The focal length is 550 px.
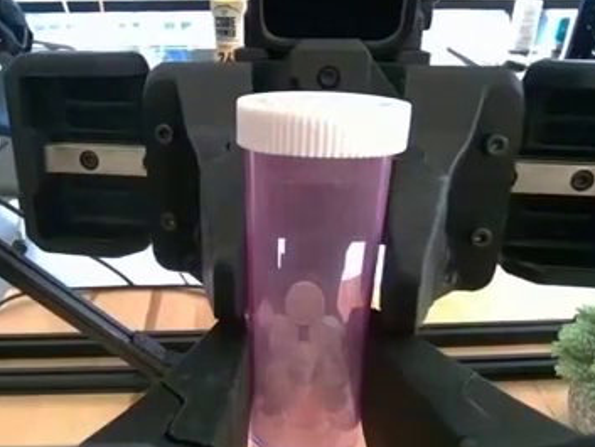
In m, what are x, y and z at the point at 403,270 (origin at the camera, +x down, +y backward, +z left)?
(0.009, -0.101, -0.019)

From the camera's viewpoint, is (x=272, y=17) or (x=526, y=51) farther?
(x=526, y=51)

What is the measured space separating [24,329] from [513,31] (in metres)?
2.647

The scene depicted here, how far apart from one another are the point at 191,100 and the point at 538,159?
0.333 feet

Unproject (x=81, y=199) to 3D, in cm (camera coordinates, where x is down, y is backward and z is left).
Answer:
(-0.8, -17.3, 7.1)

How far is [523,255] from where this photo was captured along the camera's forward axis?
175 millimetres

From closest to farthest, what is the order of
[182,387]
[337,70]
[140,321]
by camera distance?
[182,387] → [337,70] → [140,321]

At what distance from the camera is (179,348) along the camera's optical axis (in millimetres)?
562

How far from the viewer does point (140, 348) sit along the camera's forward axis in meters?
0.509

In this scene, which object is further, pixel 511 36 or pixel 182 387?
pixel 511 36

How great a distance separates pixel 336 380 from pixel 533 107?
10.8cm

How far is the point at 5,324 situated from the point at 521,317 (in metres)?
0.598

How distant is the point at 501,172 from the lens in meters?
0.153

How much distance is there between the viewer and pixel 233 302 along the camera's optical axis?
0.323 feet

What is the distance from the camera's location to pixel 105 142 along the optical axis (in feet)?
0.546

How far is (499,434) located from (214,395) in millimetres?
34

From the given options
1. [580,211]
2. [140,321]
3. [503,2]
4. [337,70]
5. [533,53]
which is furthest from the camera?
[503,2]

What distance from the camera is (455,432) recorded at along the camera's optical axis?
0.063 meters

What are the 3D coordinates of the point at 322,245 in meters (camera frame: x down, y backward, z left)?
(0.003, -0.084, -0.004)

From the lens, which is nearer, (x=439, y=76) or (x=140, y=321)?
(x=439, y=76)

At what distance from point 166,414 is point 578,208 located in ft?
0.482

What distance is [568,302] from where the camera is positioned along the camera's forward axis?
693mm

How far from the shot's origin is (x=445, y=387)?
0.241 ft
